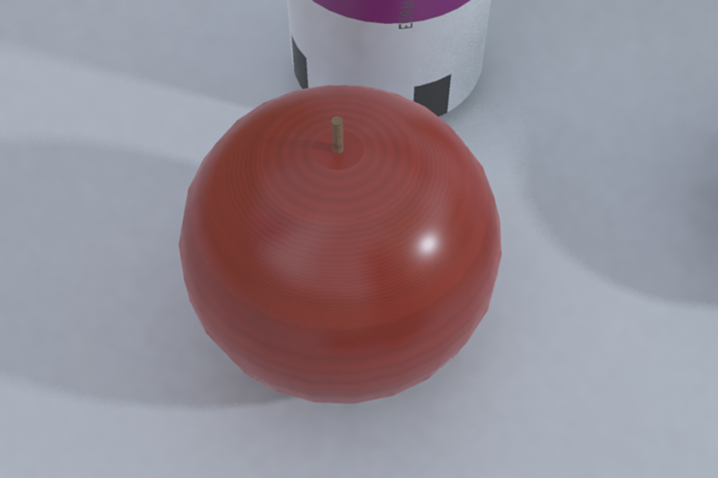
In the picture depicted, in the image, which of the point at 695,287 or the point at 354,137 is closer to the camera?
the point at 354,137

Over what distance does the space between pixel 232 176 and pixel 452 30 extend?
0.331ft

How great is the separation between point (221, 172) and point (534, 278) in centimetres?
11.1

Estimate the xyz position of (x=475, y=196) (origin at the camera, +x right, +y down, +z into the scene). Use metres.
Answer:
(0.028, -0.010, 0.246)

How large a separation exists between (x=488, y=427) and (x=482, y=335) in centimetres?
2.9

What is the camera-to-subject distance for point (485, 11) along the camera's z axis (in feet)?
1.044

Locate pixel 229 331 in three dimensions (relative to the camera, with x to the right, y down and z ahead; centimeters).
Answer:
(-3.1, 2.2, 24.3)

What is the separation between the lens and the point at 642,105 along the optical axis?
13.69 inches

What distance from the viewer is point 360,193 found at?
231mm

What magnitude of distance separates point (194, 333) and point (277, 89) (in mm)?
99

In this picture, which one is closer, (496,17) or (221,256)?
(221,256)

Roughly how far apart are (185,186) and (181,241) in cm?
7.4

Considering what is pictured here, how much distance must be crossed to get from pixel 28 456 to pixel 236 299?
8.6 centimetres

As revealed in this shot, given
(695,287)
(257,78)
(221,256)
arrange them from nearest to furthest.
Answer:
1. (221,256)
2. (695,287)
3. (257,78)

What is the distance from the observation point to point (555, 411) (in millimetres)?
283

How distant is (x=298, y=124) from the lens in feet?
0.797

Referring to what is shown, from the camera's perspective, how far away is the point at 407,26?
0.298 m

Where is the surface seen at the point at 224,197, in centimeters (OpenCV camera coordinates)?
(-3.2, -1.0, 23.9)

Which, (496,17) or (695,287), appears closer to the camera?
(695,287)

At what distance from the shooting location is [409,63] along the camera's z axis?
0.311 m

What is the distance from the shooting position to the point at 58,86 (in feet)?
1.160

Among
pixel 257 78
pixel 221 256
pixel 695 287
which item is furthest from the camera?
pixel 257 78

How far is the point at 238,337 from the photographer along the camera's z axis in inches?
9.55
